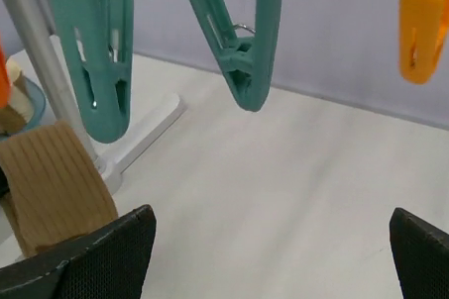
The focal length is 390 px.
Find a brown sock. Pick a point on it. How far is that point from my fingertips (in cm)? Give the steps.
Where the fingertips would meet: pixel (270, 218), depth ≈ 14.9 cm
Brown sock: pixel (59, 201), depth ≈ 27.2 cm
Ahead = object depth - fingertip depth = 27.2 - 14.9 = 12.3 cm
Right of the fingertips ≈ -15.1 cm
Down from the fingertips ≈ 0.3 cm
Total distance = sqrt(ahead^2 + right^2 + down^2) = sqrt(12.3^2 + (-15.1)^2 + 0.3^2) = 19.5 cm
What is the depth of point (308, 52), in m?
0.616
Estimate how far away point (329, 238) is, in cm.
43.2
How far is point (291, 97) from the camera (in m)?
0.629
